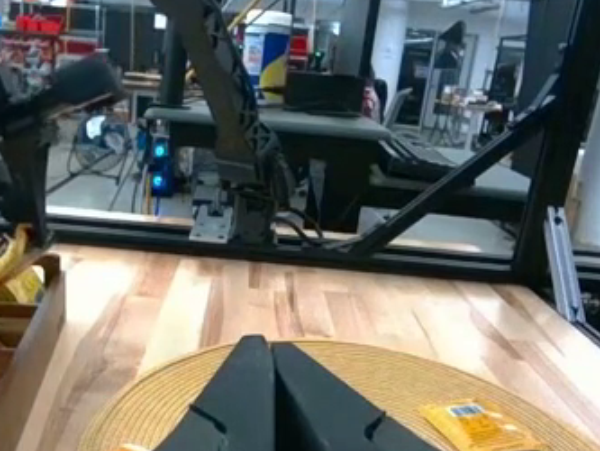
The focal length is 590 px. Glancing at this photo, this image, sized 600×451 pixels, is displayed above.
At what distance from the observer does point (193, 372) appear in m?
0.48

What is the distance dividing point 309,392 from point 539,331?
63.3 centimetres

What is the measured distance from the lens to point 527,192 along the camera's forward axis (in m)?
0.86

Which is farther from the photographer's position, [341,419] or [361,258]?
[361,258]

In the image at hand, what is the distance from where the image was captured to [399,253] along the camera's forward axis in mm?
802

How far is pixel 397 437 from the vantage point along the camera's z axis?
0.07 meters

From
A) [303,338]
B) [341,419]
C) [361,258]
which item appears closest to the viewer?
[341,419]

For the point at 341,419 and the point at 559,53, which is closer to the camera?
the point at 341,419

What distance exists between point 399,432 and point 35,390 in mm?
420

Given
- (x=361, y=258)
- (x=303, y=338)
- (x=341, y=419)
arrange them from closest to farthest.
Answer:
(x=341, y=419) < (x=303, y=338) < (x=361, y=258)

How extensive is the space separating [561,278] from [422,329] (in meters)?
0.22

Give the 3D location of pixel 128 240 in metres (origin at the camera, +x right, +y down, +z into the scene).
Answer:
(-0.225, 0.020, 0.745)

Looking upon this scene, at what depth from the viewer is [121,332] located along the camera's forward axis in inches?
21.00

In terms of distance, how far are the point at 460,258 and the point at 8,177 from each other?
59.8cm

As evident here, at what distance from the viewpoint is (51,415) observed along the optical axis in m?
0.40

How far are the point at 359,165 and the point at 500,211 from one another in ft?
0.81

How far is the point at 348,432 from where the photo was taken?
0.230ft

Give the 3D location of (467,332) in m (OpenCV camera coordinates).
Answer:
(0.173, 0.114, 0.634)

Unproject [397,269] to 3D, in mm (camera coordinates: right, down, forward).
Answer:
(124, 59, 784)

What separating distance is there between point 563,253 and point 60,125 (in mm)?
617

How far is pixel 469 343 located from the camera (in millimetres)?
608

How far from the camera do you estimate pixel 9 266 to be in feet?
1.51
